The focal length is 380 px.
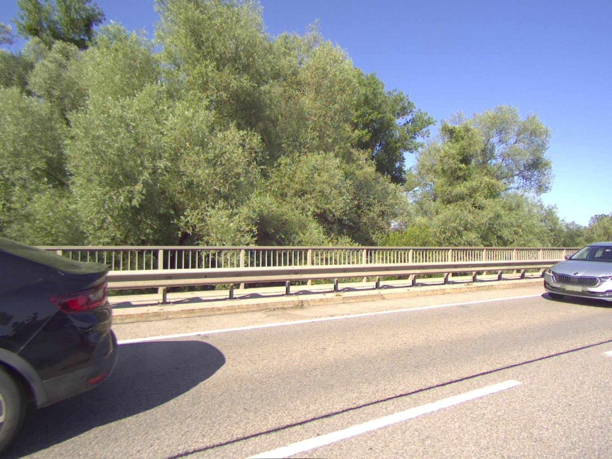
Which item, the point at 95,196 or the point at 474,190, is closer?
the point at 95,196

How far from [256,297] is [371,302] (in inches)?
103

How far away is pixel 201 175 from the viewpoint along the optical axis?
1127 centimetres

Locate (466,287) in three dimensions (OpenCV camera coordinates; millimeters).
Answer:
(4551, 1590, 10844)

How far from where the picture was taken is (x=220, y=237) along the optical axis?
34.5ft

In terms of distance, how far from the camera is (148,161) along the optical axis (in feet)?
35.7

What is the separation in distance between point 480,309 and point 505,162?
99.2ft

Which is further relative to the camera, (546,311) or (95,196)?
(95,196)

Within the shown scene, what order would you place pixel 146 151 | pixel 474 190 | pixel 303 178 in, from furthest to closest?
pixel 474 190, pixel 303 178, pixel 146 151

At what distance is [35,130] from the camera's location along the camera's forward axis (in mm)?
13038

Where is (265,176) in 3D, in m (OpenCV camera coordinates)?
(-2.15, -2.69, 19.82)

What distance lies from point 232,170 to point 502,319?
27.3 ft

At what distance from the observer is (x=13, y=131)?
1253 centimetres

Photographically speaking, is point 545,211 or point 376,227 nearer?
point 376,227

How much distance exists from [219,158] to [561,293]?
990 centimetres

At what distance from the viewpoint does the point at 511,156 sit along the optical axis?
1261 inches

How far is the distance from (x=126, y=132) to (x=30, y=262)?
8701 mm

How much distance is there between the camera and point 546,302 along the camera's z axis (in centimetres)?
921

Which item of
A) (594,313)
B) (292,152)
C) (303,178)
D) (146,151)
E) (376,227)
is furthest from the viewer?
(376,227)

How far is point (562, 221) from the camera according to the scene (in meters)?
32.9

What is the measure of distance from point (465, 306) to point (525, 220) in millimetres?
22396

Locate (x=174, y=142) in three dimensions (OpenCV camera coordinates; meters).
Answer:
(-4.20, -2.69, 11.95)

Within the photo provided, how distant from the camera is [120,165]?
10871 millimetres
